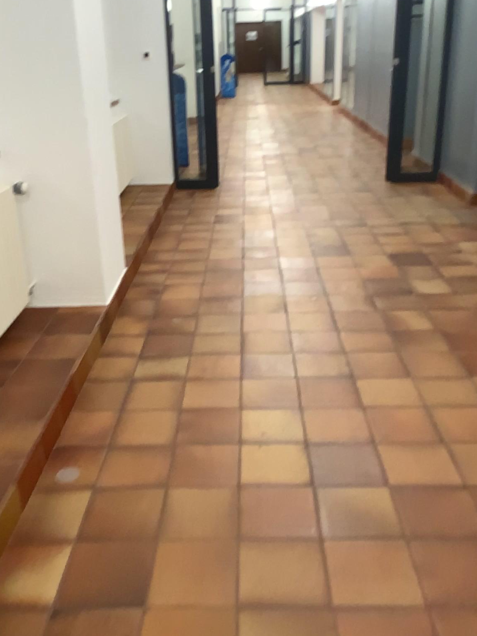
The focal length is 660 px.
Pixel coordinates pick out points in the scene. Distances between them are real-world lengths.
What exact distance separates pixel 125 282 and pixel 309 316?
48.2 inches

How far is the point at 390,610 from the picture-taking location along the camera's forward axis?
1764 millimetres

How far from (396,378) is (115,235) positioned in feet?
5.47

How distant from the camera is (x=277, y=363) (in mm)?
3087

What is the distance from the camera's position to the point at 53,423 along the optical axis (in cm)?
254

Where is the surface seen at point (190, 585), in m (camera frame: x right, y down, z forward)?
(-0.13, 0.74, 1.85)

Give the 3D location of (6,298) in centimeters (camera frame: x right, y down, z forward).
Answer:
(-108, -9, 305)

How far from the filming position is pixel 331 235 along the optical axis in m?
4.91

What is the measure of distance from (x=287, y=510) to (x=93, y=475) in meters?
0.69

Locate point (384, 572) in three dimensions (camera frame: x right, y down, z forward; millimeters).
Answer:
(408, 714, 1887)

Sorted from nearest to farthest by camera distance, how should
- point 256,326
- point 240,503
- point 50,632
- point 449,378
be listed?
point 50,632 → point 240,503 → point 449,378 → point 256,326

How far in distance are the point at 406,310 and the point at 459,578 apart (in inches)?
77.0

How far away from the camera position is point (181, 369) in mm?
3040

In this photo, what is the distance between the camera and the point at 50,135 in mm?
3176

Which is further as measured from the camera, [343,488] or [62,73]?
[62,73]

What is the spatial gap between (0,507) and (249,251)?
296 cm

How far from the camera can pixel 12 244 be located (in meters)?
3.17

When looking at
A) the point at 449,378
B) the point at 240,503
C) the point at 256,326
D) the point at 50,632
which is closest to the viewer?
the point at 50,632

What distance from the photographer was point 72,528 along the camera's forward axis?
6.77ft

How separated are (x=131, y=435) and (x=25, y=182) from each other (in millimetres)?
1505

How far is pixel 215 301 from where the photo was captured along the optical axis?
3814 millimetres

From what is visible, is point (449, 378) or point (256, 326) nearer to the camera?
point (449, 378)
